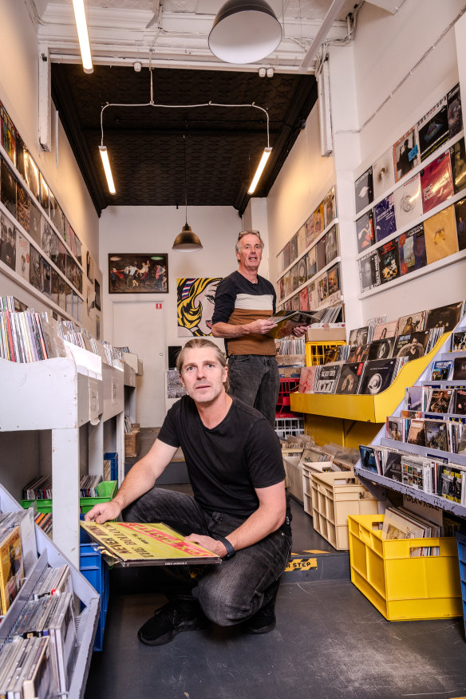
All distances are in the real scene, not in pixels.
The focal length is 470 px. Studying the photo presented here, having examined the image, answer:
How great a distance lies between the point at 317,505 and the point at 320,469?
0.30 metres

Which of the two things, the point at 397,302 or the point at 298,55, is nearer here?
the point at 397,302

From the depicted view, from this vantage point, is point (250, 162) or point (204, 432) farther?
point (250, 162)

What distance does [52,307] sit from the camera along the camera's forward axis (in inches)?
171

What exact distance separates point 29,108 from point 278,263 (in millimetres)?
4010

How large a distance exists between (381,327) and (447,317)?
83 cm

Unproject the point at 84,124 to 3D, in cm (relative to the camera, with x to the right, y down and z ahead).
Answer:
(-183, -277, 573)

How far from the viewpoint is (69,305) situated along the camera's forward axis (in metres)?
5.14

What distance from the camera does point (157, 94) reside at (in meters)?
5.30

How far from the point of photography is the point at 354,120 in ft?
14.0

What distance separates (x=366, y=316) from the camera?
3996mm

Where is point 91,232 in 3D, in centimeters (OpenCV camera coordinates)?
(-218, -180, 719)

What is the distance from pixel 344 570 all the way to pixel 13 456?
5.52ft

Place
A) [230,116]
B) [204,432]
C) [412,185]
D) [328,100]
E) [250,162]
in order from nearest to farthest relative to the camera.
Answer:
[204,432] → [412,185] → [328,100] → [230,116] → [250,162]

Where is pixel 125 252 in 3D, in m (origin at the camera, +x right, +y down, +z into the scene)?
(-1.88, -1.70, 8.16)

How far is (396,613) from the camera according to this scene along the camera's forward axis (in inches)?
71.1

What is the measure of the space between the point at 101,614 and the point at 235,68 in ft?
15.3

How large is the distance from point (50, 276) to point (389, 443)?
338 centimetres

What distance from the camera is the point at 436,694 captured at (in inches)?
53.6

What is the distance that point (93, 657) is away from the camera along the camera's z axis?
1.58m

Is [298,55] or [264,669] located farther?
[298,55]

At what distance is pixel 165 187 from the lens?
760 centimetres

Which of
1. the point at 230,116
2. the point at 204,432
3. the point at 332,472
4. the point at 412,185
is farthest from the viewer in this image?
the point at 230,116
